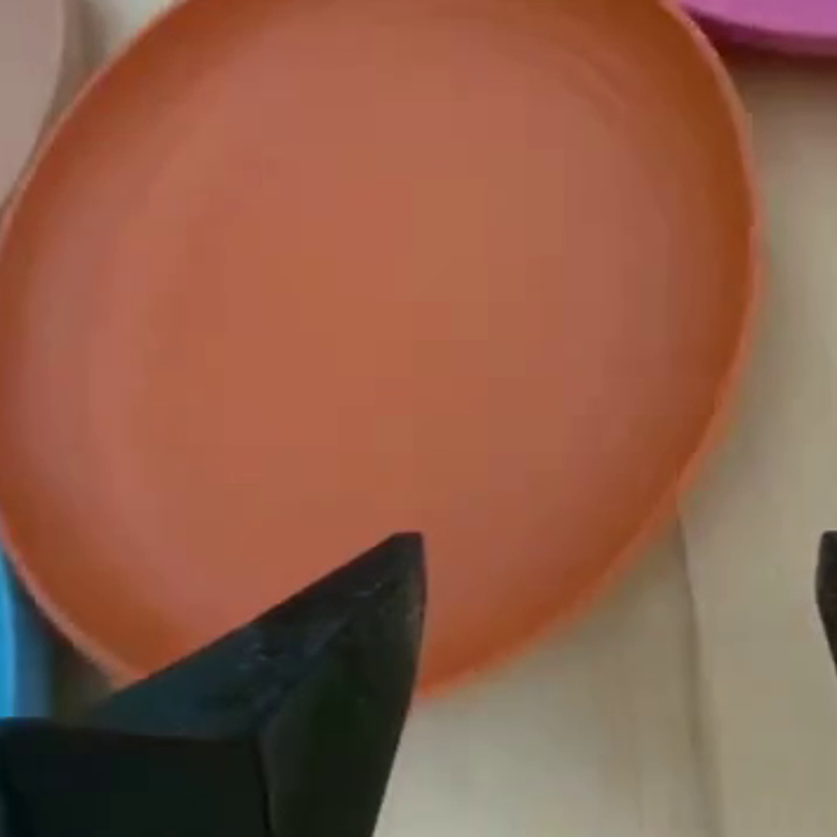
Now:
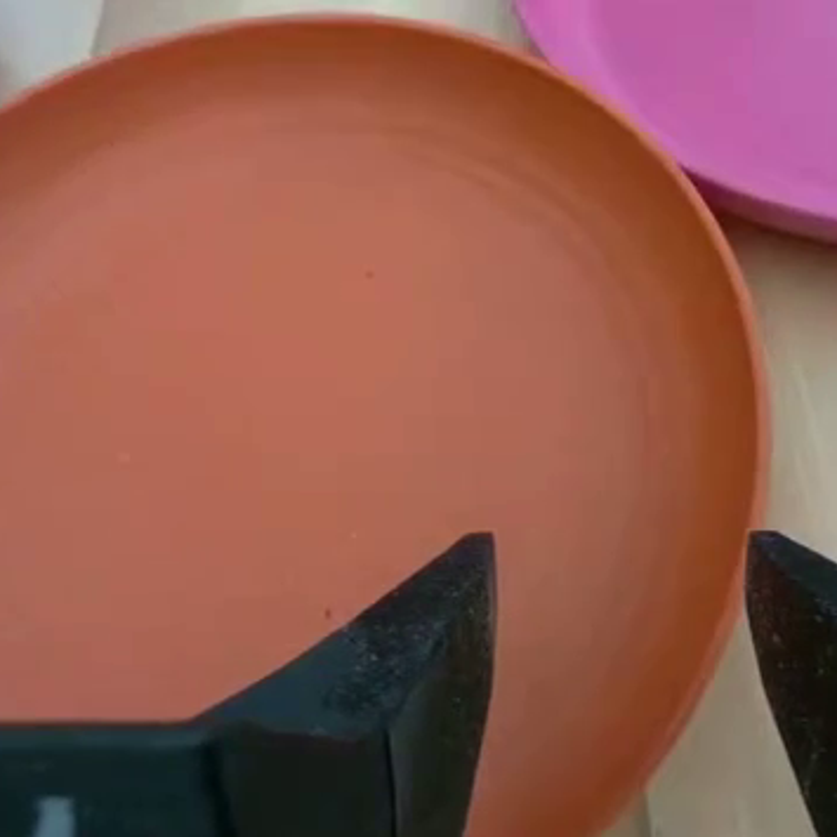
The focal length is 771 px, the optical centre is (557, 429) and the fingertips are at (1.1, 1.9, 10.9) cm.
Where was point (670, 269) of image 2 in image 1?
[695, 114]
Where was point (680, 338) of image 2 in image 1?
[707, 177]
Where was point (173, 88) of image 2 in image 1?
[251, 11]
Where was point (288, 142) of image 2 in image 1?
[356, 47]
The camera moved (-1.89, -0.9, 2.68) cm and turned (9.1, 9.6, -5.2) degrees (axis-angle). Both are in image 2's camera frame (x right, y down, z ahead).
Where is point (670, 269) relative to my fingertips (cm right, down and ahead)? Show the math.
Same point in image 1: (695, 114)
Lens distortion: small
Corrected for the turn = (695, 114) rotated by (-9.1, -9.6, 5.2) degrees = (582, 260)
Parallax in x = 582 − 670 = -88 px
Pixels from centre = 582 − 557 = 25 px
Depth = (focal length × move right − pixels from centre × move ahead) ÷ parallax = (771 × (-1.89) − 25 × 2.68) ÷ (-88) = (-1457.19 − 67) ÷ (-88) = -1524.19 ÷ (-88) = 17.3 cm
Right of the camera = (x − centre x) × depth ÷ focal length = (670 − 557) × 17.3 ÷ 771 = 2.5 cm
Down from the camera = (y − centre y) × depth ÷ focal length = (269 − 429) × 17.3 ÷ 771 = -3.6 cm
Offset = (right, down, depth) − fingertips = (2.5, -3.6, 17.3) − (1.1, 1.9, 10.9) = (1.4, -5.5, 6.4) cm
Is that point where the fingertips would close? no
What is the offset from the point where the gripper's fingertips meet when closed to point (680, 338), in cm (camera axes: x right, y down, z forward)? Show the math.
Same point in image 1: (707, 177)
Lens distortion: small
Corrected for the turn = (707, 177) rotated by (-9.1, -9.6, 5.2) degrees = (588, 318)
Parallax in x = 588 − 680 = -92 px
Pixels from centre = 588 − 557 = 31 px
Depth = (focal length × move right − pixels from centre × move ahead) ÷ parallax = (771 × (-1.89) − 31 × 2.68) ÷ (-92) = (-1457.19 − 83.08) ÷ (-92) = -1540.27 ÷ (-92) = 16.7 cm
Right of the camera = (x − centre x) × depth ÷ focal length = (680 − 557) × 16.7 ÷ 771 = 2.7 cm
Down from the camera = (y − centre y) × depth ÷ focal length = (338 − 429) × 16.7 ÷ 771 = -2.0 cm
Offset = (right, down, depth) − fingertips = (2.7, -2.0, 16.7) − (1.1, 1.9, 10.9) = (1.6, -3.9, 5.8) cm
Is that point where the fingertips would close? no
